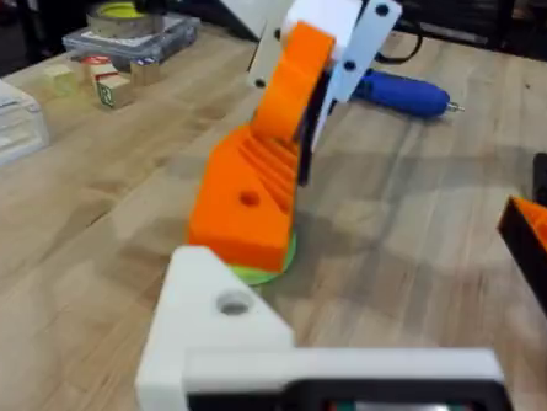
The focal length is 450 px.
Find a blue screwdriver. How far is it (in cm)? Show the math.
Position in the image: (402, 91)
Edge pixels: (402, 113), (412, 79)
Size in pixels = √((412 - 402)² + (113 - 79)²) = 35 px
Actual size ≈ 4.7 cm
Distance = focal length · actual size / size in pixels = 450 · 4.7 / 35 = 60.4 cm
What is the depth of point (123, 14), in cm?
68.3
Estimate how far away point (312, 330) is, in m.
0.332
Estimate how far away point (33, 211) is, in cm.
41.0
